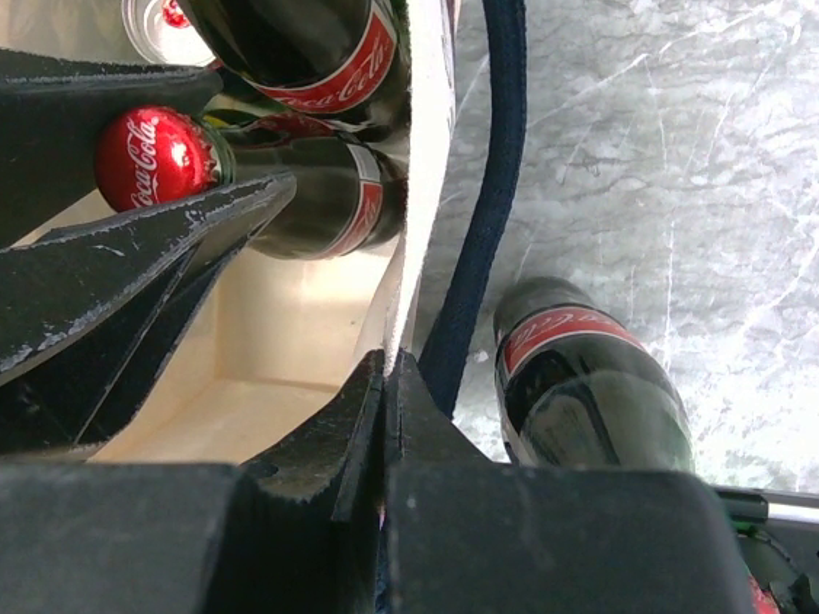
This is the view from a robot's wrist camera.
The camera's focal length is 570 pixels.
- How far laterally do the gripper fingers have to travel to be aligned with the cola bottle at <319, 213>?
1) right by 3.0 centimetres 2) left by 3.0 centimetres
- 2)
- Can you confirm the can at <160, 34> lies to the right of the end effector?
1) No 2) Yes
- 1)
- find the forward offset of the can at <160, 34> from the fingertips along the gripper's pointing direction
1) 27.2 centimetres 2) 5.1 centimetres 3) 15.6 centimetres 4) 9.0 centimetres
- 3)
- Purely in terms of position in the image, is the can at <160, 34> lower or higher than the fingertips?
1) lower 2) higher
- 2)
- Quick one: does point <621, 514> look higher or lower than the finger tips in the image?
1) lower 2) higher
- 1)
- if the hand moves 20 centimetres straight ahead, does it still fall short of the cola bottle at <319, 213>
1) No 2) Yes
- 1)
